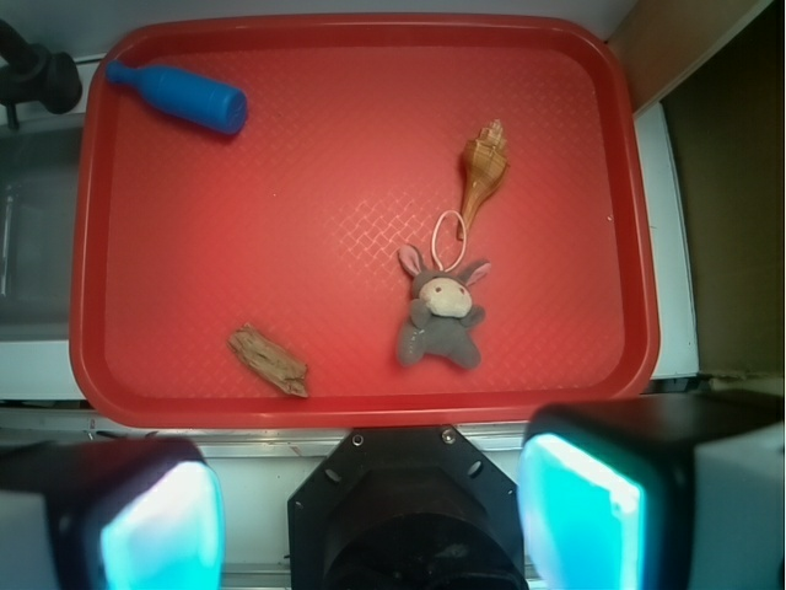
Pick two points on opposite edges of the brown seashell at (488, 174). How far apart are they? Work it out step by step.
True size ≈ 2.6 cm
Edge pixels: (465, 174), (503, 175)
Size in the image = √((503 - 465)² + (175 - 174)²) = 38 px
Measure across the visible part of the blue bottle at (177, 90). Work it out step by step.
True size ≈ 3.3 cm
Edge pixels: (169, 114), (184, 70)
Size in the image = √((184 - 169)² + (114 - 70)²) = 46 px
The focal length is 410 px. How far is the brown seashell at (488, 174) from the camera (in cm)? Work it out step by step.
Distance = focal length · true size / size in the image = 410 · 2.6 / 38 = 28.1 cm
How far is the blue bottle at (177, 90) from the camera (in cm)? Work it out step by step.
Distance = focal length · true size / size in the image = 410 · 3.3 / 46 = 29.4 cm
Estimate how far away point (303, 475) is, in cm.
27.2
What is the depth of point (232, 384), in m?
0.28
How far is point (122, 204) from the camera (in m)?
0.29
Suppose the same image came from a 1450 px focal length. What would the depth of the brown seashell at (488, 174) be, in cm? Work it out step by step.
Distance = focal length · true size / size in the image = 1450 · 2.6 / 38 = 99.2 cm
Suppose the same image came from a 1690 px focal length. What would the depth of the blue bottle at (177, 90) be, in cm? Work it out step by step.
Distance = focal length · true size / size in the image = 1690 · 3.3 / 46 = 121.2 cm
